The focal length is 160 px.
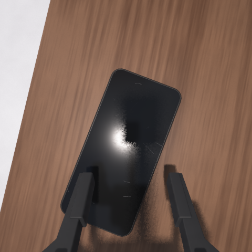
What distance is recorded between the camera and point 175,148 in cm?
15.9

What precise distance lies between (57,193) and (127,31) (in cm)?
18.4

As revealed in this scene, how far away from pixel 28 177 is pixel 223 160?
0.201 meters

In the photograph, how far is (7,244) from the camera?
162 millimetres

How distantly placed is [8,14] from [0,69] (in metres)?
0.059

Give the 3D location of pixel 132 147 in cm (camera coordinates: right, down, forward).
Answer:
(0.7, 2.1, 15.2)

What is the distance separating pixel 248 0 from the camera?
0.161 metres

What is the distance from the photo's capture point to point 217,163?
157 millimetres

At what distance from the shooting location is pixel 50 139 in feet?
0.539

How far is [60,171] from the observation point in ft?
0.534

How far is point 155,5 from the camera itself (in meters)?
0.165

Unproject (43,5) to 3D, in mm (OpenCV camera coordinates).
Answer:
(-87, -129, 170)

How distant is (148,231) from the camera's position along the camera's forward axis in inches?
6.19

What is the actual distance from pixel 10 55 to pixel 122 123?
0.457ft

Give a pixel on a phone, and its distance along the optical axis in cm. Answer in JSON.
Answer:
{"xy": [124, 148], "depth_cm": 15.3}
